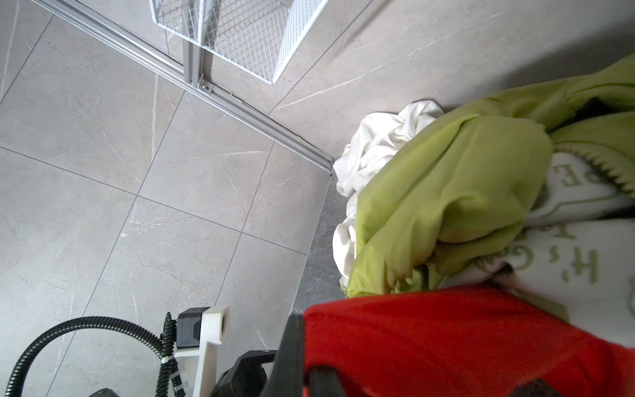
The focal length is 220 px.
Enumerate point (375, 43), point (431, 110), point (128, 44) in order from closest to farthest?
point (375, 43) < point (431, 110) < point (128, 44)

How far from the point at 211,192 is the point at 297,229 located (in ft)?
0.870

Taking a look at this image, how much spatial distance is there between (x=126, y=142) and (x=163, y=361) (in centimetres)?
47.5

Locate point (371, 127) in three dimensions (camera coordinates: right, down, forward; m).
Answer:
(0.134, -0.133, 0.441)

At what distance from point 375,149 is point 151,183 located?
50.3 centimetres

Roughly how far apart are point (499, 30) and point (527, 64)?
0.189ft

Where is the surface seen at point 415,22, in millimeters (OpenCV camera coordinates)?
(134, -197, 265)

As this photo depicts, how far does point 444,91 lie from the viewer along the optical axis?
0.336m

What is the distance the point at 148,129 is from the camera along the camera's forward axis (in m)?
0.521

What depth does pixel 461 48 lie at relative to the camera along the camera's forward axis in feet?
0.893

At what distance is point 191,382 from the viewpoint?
22.2cm

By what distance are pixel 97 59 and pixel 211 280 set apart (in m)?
0.534

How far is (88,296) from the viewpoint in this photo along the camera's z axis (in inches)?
18.45

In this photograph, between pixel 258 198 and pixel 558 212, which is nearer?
pixel 558 212

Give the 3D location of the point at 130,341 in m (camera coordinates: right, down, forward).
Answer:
(-0.390, 0.299, 0.499)

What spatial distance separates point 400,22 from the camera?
0.271 meters

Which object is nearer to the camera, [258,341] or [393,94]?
[393,94]

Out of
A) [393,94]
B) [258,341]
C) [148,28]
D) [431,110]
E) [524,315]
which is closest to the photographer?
[524,315]

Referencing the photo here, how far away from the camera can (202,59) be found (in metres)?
0.469

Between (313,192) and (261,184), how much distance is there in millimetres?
171

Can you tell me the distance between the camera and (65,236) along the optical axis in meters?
0.455

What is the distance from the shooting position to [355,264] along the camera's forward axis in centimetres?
21.5

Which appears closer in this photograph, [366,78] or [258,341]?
[366,78]
